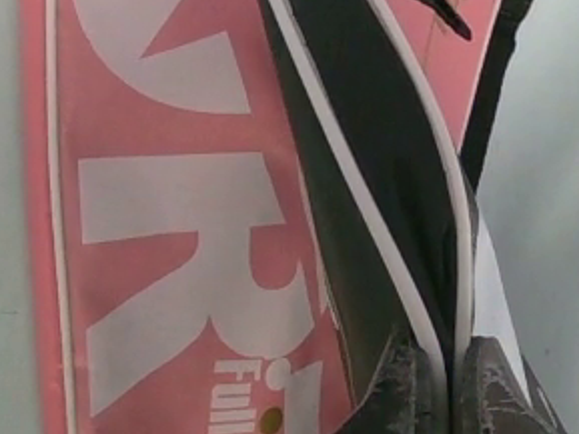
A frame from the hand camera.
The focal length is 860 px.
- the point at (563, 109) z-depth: 0.49m
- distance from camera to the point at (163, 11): 0.29m
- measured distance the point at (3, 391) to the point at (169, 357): 0.05m
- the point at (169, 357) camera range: 0.32m
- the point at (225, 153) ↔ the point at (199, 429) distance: 0.10m
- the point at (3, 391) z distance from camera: 0.30m
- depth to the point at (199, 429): 0.33m
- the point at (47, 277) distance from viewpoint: 0.29m
